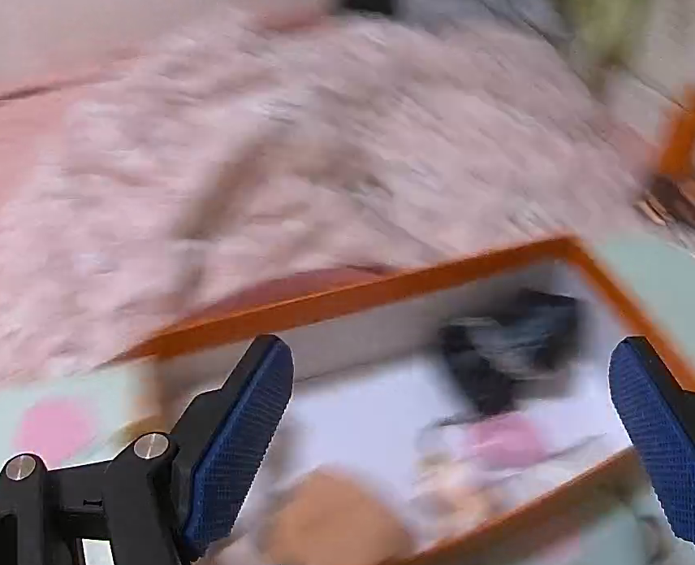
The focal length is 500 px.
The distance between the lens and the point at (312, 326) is 26 centimetres.
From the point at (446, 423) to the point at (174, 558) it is 22 centimetres.
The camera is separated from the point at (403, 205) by 69 centimetres.
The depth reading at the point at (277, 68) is 88 centimetres.
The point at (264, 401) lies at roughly 11 centimetres from the camera.
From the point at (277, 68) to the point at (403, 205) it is 41 centimetres.
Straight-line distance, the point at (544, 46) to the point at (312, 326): 97 centimetres.
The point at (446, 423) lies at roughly 26 centimetres from the camera.
